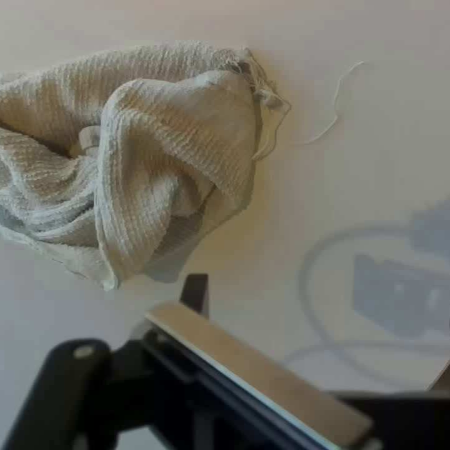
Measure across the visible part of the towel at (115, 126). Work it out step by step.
True size ≈ 17.8 cm
Endpoints: (61, 262), (148, 45)
Size in pixels = √((148 − 61)² + (262 − 45)²) = 234 px
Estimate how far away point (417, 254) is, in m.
0.357
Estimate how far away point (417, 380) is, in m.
0.403
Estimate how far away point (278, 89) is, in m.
0.332
